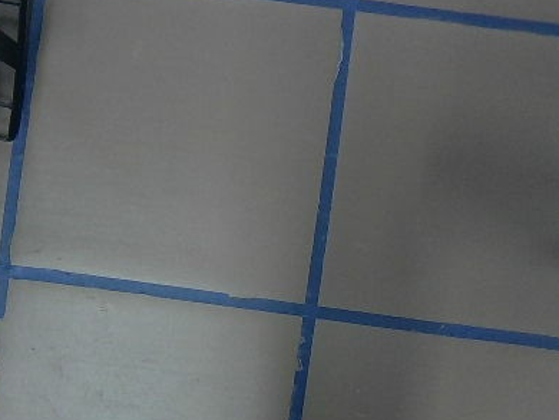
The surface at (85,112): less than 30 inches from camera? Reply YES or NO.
YES.
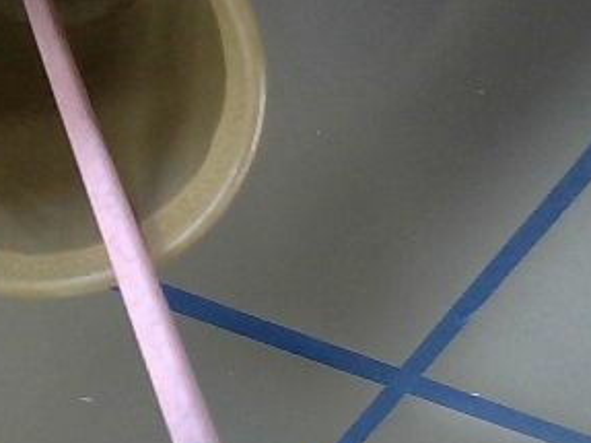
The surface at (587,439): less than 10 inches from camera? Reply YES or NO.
NO.
